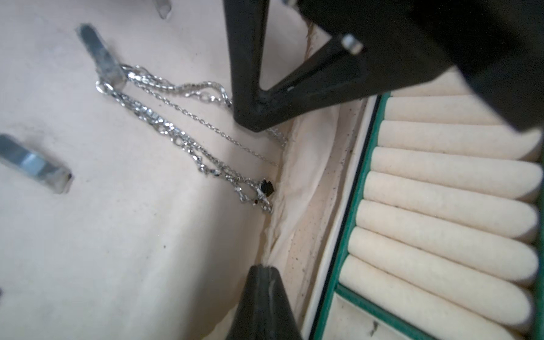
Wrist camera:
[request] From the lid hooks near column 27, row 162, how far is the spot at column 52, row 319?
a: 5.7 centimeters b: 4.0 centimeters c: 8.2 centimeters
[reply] a: 5.7 centimeters
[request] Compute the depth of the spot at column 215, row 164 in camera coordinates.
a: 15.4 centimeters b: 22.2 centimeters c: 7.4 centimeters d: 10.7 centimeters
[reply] d: 10.7 centimeters
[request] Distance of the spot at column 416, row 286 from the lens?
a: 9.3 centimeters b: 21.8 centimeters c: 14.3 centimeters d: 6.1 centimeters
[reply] a: 9.3 centimeters
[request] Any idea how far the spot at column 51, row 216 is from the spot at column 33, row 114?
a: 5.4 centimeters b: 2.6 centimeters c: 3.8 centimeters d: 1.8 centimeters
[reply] c: 3.8 centimeters
